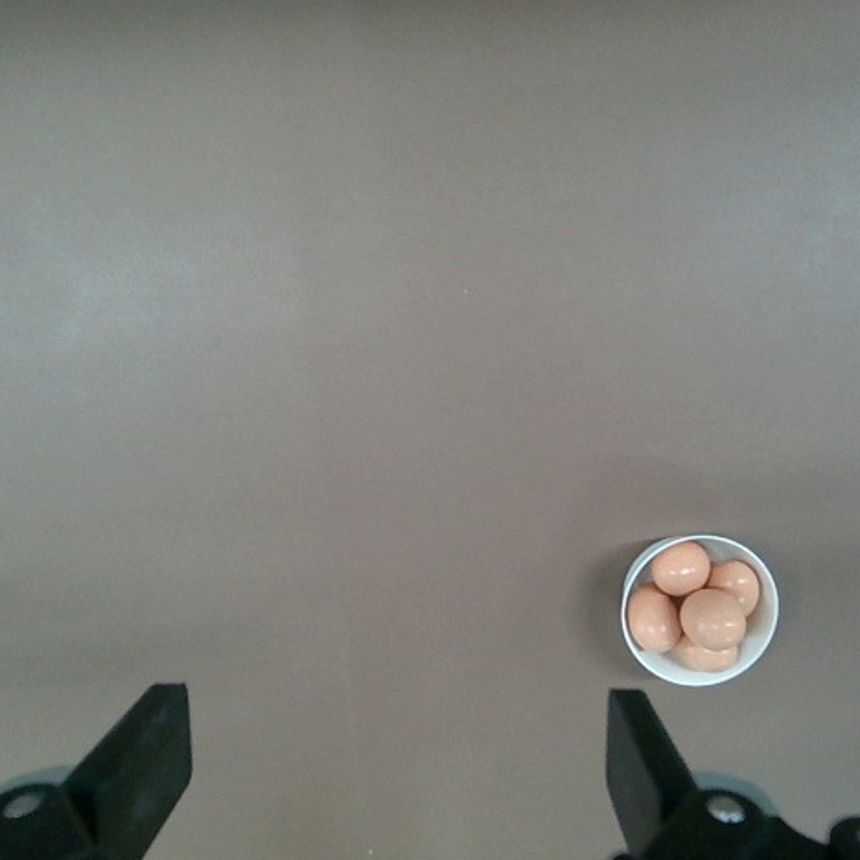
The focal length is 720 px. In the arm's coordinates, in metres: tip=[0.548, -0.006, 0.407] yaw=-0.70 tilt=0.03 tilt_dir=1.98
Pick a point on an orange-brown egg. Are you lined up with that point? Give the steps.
Orange-brown egg: pixel (711, 612)
Where the gripper would land: (446, 467)
Offset right in the picture: about 0.191 m
Offset up in the picture: about -0.099 m
Picture right, in the arm's axes = (cos(yaw), sin(yaw)) = (cos(-0.70), sin(-0.70)) = (0.765, -0.644)
Picture up, in the arm's axes = (-sin(yaw), cos(yaw)) = (0.644, 0.765)
Move = offset right * picture right + offset up * picture up = 0.191 * (0.765, -0.644) + (-0.099) * (0.644, 0.765) = (0.082, -0.199) m
New position = tip + move = (0.548, -0.006) + (0.082, -0.199) = (0.630, -0.205) m
Distance to move = sqrt(0.082^2 + (-0.199)^2) = 0.215 m
Lined up (within 0.02 m)? 0.215 >= 0.02, so no
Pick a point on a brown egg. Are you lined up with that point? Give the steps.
Brown egg: pixel (682, 566)
Where the gripper would land: (446, 467)
Offset right in the picture: about 0.174 m
Offset up in the picture: about -0.070 m
Picture right, in the arm's axes = (cos(yaw), sin(yaw)) = (cos(-0.70), sin(-0.70)) = (0.765, -0.644)
Picture up, in the arm's axes = (-sin(yaw), cos(yaw)) = (0.644, 0.765)
Move = offset right * picture right + offset up * picture up = 0.174 * (0.765, -0.644) + (-0.070) * (0.644, 0.765) = (0.088, -0.166) m
New position = tip + move = (0.548, -0.006) + (0.088, -0.166) = (0.636, -0.172) m
Distance to move = sqrt(0.088^2 + (-0.166)^2) = 0.188 m
Lined up (within 0.02 m)? 0.188 >= 0.02, so no
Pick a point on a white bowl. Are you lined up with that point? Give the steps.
White bowl: pixel (665, 667)
Where the gripper would land: (446, 467)
Offset right in the picture: about 0.165 m
Offset up in the picture: about -0.151 m
Picture right, in the arm's axes = (cos(yaw), sin(yaw)) = (cos(-0.70), sin(-0.70)) = (0.765, -0.644)
Picture up, in the arm's axes = (-sin(yaw), cos(yaw)) = (0.644, 0.765)
Move = offset right * picture right + offset up * picture up = 0.165 * (0.765, -0.644) + (-0.151) * (0.644, 0.765) = (0.029, -0.222) m
New position = tip + move = (0.548, -0.006) + (0.029, -0.222) = (0.577, -0.228) m
Distance to move = sqrt(0.029^2 + (-0.222)^2) = 0.224 m
Lined up (within 0.02 m)? 0.224 >= 0.02, so no
